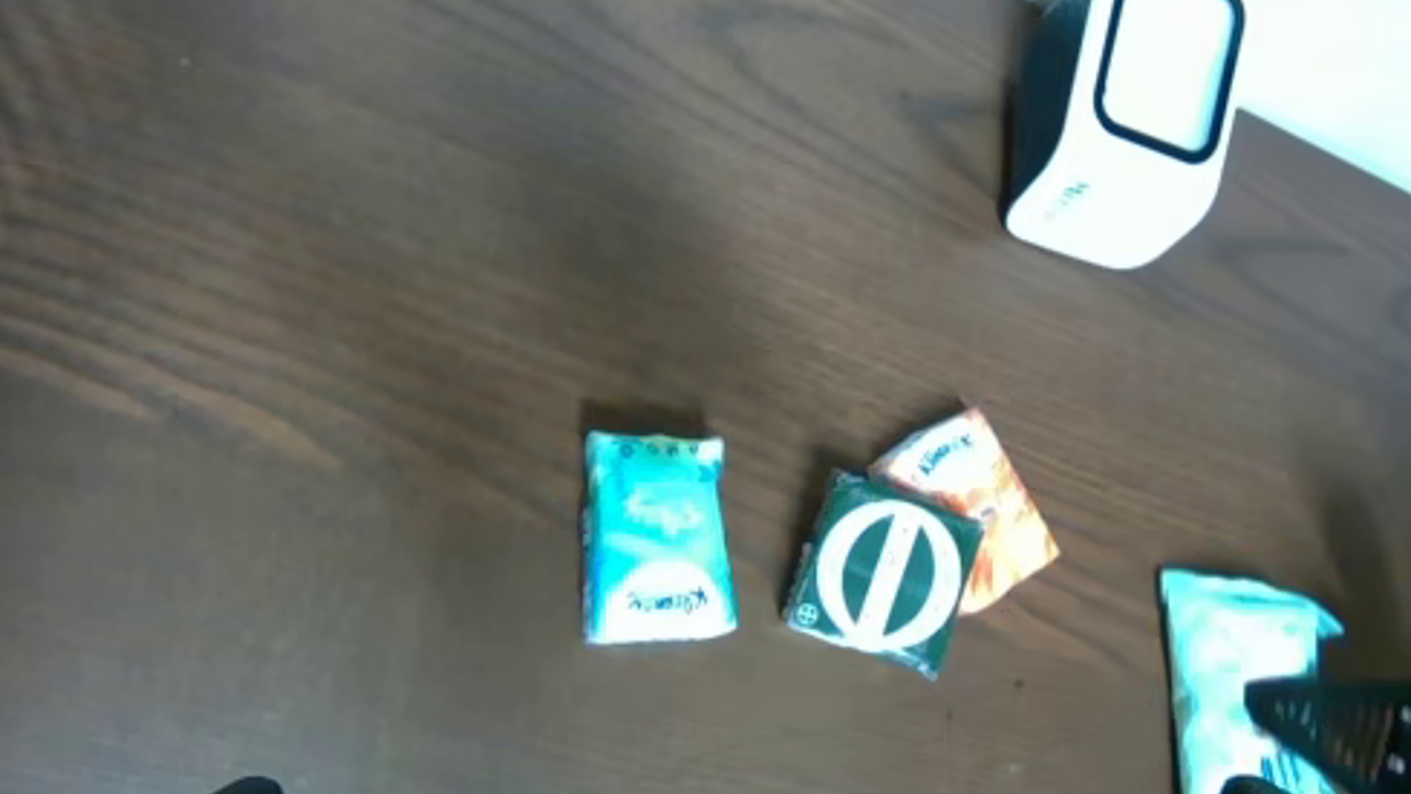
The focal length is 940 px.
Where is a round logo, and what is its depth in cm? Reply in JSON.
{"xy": [916, 529], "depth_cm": 36.0}
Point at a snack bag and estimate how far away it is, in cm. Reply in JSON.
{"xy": [947, 466], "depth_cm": 38.9}
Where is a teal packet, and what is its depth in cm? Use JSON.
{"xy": [659, 570], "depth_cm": 33.0}
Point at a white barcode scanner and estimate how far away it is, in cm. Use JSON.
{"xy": [1121, 137], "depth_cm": 41.4}
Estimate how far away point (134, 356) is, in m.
0.317
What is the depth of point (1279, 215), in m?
0.541
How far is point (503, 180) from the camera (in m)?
0.378
